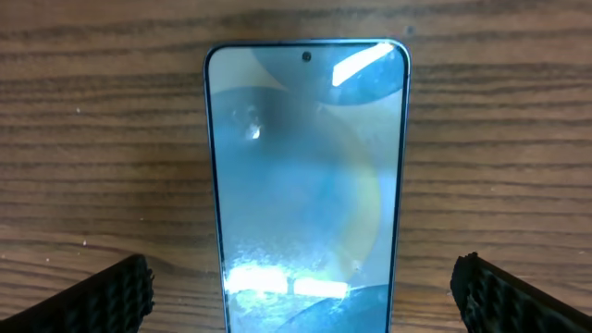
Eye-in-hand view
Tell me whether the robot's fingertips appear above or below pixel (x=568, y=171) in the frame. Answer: below
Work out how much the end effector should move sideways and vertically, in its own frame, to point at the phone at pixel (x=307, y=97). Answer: right by 5 millimetres, up by 46 millimetres
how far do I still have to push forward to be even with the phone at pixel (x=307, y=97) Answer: 40 millimetres
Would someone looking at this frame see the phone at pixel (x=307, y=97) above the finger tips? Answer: yes
